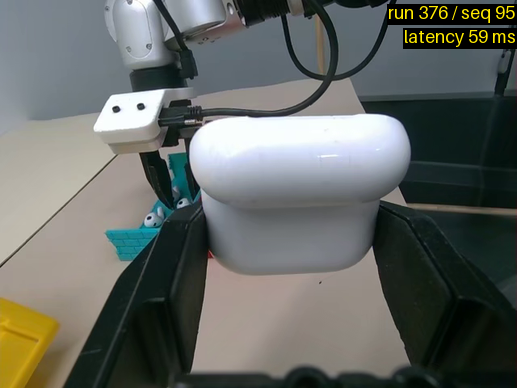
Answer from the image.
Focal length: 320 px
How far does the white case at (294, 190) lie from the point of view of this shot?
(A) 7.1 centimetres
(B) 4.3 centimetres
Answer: A
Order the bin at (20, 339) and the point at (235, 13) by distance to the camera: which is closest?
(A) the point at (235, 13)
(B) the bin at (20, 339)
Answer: B
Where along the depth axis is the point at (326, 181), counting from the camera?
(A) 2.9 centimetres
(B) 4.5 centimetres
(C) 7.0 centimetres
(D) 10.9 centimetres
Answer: C
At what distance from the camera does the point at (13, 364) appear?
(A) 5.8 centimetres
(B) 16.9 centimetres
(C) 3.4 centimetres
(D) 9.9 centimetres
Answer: B
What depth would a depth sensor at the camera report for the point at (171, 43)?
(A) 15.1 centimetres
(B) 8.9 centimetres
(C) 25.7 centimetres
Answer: C
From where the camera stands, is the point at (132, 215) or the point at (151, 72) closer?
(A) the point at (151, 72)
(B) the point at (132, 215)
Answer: A
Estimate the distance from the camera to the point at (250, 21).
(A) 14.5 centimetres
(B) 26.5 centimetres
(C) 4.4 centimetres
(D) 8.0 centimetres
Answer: B
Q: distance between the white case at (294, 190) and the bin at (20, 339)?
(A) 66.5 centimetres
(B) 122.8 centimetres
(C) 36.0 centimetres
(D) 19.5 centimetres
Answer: D
